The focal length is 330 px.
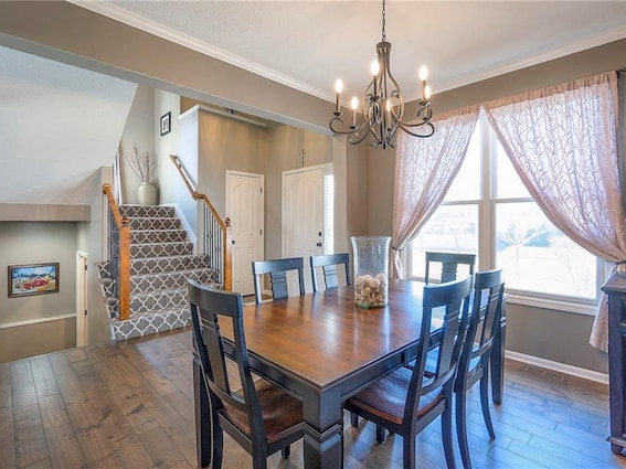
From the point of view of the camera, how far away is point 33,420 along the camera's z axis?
2.24 metres

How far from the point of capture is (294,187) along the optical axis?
18.1ft

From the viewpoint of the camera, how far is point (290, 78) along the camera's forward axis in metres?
3.32

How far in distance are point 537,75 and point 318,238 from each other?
3.29 m

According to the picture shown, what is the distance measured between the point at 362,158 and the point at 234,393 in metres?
3.29

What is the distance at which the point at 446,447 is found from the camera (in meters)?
1.57

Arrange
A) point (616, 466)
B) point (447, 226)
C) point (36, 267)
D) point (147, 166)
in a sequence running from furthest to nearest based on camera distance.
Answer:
point (147, 166), point (36, 267), point (447, 226), point (616, 466)

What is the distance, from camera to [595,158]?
2501 mm

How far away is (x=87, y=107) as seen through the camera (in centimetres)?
354

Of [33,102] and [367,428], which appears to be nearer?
[367,428]

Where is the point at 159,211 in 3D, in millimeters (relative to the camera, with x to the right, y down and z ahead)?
(-2696, -408, 5969)

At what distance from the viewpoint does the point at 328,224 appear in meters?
4.99

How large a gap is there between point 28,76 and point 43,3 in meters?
1.21

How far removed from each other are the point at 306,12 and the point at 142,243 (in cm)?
420

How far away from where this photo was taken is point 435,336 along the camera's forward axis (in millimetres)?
1637

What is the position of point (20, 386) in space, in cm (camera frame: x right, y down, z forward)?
(-227, 119, 268)

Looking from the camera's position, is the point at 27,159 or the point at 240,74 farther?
the point at 27,159

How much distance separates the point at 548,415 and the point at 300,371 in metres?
2.03

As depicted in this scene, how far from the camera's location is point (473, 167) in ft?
11.0

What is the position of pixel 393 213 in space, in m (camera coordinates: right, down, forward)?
(0.94, -0.24, 3.82)

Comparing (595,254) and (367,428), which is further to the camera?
(595,254)

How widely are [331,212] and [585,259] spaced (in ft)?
10.1

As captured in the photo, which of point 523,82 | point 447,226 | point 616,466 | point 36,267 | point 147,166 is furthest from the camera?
point 147,166
